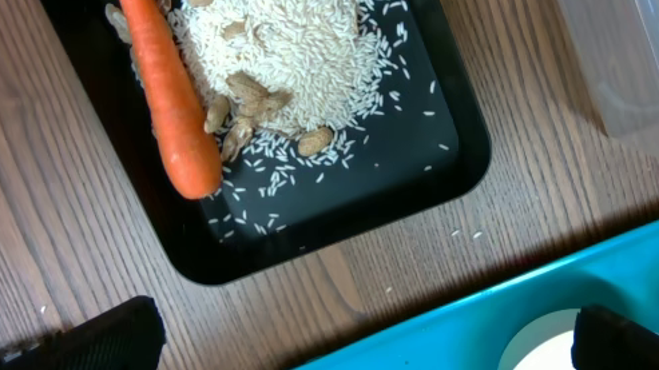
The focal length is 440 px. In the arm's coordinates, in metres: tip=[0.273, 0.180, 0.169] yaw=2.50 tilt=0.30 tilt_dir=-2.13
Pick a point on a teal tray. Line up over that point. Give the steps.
Teal tray: pixel (423, 365)
Going straight down, the gripper lands at: (374, 180)
Offset right in the picture ≈ 0.034 m
Offset up in the picture ≈ -0.123 m
Picture right, in the arm's axes = (cos(yaw), sin(yaw)) = (cos(2.50), sin(2.50)) = (-0.801, 0.598)
Picture up, in the arm's axes = (-sin(yaw), cos(yaw)) = (-0.598, -0.801)
Move = offset right × picture right + offset up × picture up = 0.034 × (-0.801, 0.598) + (-0.123) × (-0.598, -0.801) = (0.046, 0.119) m
Goal = tip + move = (0.273, 0.180) + (0.046, 0.119) = (0.319, 0.299) m
Distance to move = √(0.046² + 0.119²) = 0.128 m
Lined up before moving (within 0.02 m)? 0.128 ≥ 0.02, so no
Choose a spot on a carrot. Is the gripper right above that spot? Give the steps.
Carrot: pixel (187, 146)
Going straight down, the gripper lands at: (374, 180)
Offset right in the picture ≈ -0.104 m
Offset up in the picture ≈ 0.022 m
Picture right, in the arm's axes = (cos(yaw), sin(yaw)) = (cos(2.50), sin(2.50)) = (-0.801, 0.598)
Picture up, in the arm's axes = (-sin(yaw), cos(yaw)) = (-0.598, -0.801)
Move = offset right × picture right + offset up × picture up = -0.104 × (-0.801, 0.598) + 0.022 × (-0.598, -0.801) = (0.070, -0.080) m
Goal = tip + move = (0.273, 0.180) + (0.070, -0.080) = (0.343, 0.100) m
Distance to move = √(0.070² + (-0.080)²) = 0.106 m
Lined up (within 0.02 m)? 0.106 ≥ 0.02, so no
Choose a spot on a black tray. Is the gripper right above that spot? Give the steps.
Black tray: pixel (374, 193)
Going straight down, the gripper lands at: (374, 180)
Offset right in the picture ≈ 0.000 m
Offset up in the picture ≈ -0.008 m
Picture right, in the arm's axes = (cos(yaw), sin(yaw)) = (cos(2.50), sin(2.50)) = (-0.801, 0.598)
Picture up, in the arm's axes = (-sin(yaw), cos(yaw)) = (-0.598, -0.801)
Move = offset right × picture right + offset up × picture up = 0.000 × (-0.801, 0.598) + (-0.008) × (-0.598, -0.801) = (0.005, 0.006) m
Goal = tip + move = (0.273, 0.180) + (0.005, 0.006) = (0.278, 0.186) m
Distance to move = √(0.005² + 0.006²) = 0.008 m
Lined up (within 0.02 m)? 0.008 < 0.02, so yes
